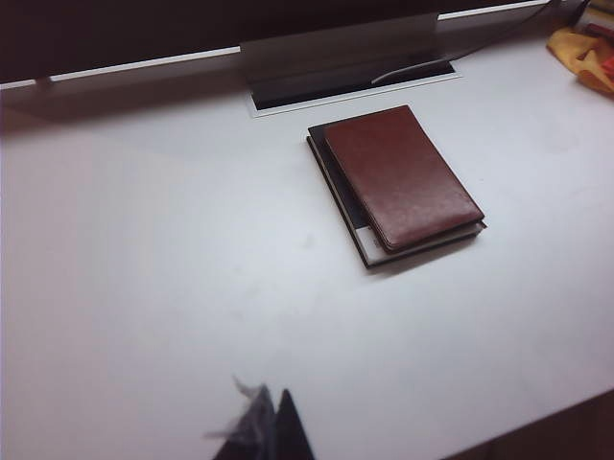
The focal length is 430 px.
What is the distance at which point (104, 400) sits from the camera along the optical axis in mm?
484

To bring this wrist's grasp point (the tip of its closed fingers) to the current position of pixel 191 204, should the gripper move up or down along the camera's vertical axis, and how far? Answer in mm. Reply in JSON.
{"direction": "up", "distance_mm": 76}

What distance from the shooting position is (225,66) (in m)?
0.76

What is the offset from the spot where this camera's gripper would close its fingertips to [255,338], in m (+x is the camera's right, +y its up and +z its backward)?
(-0.063, -0.093, -0.436)

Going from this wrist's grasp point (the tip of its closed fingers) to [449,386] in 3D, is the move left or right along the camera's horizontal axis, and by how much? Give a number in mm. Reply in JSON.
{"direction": "right", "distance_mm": 170}

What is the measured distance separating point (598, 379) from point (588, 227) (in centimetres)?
22.9

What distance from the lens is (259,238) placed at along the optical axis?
599 millimetres

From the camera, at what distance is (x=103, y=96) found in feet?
2.30

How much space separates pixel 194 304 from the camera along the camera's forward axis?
0.55 m

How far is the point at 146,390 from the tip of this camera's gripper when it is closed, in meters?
0.46

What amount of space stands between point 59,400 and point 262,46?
0.58m

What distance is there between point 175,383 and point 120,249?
0.19 meters

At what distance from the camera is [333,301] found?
563mm

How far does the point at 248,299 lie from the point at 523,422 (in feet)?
1.17

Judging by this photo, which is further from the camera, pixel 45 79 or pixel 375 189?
pixel 45 79

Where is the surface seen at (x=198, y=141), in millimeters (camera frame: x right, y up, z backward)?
(-181, 139, -674)

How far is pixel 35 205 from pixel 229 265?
27.9 centimetres

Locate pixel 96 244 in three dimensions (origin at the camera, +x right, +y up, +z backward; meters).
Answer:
(-0.287, -0.018, -0.574)

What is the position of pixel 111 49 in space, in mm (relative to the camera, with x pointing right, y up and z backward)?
(-314, 281, -675)

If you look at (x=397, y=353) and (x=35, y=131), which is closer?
(x=397, y=353)

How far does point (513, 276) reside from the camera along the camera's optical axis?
603 mm

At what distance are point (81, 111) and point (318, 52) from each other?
403 millimetres

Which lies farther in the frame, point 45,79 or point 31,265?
point 45,79

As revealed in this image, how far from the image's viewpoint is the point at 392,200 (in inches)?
23.31

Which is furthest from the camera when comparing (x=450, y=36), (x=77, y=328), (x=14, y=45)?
(x=450, y=36)

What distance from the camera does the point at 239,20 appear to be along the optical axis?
69.8 centimetres

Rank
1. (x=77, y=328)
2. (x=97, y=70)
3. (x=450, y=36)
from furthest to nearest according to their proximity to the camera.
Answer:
(x=450, y=36), (x=97, y=70), (x=77, y=328)
